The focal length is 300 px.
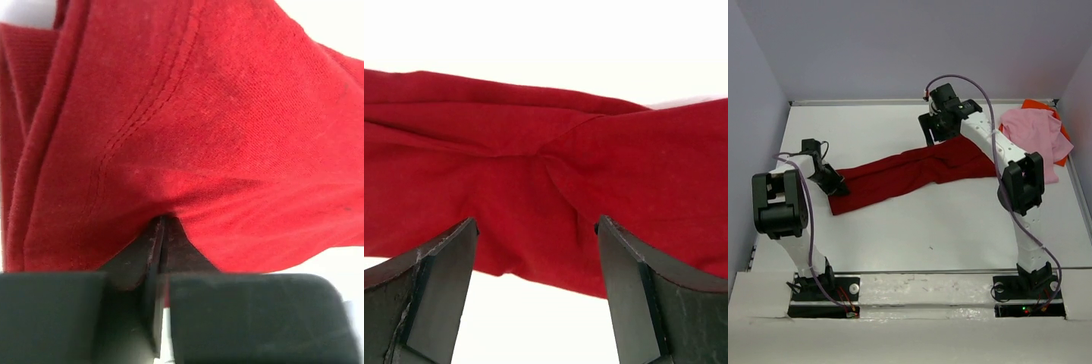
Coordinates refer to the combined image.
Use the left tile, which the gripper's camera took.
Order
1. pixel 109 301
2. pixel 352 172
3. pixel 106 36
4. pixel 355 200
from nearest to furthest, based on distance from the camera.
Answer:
pixel 109 301 → pixel 106 36 → pixel 352 172 → pixel 355 200

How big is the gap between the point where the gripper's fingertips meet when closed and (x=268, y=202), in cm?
6.7

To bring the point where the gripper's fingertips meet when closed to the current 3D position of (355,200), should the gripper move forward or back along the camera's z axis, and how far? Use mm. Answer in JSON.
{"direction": "forward", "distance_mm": 68}

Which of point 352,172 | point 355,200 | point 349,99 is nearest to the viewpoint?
point 349,99

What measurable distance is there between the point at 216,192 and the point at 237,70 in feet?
0.21

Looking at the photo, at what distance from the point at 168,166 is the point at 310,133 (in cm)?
7.2

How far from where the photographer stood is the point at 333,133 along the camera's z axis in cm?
14.9

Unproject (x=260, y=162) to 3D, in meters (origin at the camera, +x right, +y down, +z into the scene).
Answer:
(0.037, -0.009, 0.139)

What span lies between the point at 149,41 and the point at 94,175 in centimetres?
4.8

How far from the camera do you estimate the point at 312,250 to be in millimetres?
255

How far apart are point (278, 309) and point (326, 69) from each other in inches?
4.78

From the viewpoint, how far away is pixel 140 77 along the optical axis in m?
0.09

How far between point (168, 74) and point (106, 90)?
0.02 metres

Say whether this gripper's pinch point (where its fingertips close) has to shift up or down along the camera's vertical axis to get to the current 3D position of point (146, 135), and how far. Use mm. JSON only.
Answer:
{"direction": "up", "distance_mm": 35}

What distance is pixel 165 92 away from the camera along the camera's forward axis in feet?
0.33

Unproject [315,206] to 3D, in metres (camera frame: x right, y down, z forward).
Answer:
(0.090, 0.017, 0.201)

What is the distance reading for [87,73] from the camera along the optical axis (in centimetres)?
8.6

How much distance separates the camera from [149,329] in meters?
0.06

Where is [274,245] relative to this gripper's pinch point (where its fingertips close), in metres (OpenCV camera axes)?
(0.078, 0.030, 0.077)

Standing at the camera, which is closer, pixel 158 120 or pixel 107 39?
pixel 107 39

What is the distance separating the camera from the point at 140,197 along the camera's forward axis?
125mm

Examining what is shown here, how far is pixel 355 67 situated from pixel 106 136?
0.12 m

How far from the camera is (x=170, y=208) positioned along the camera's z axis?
142mm

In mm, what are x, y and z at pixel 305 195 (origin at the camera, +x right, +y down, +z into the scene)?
(79, 9, 190)

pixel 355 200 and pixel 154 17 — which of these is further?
pixel 355 200

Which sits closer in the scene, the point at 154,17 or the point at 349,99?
the point at 154,17

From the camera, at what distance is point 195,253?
9.4 centimetres
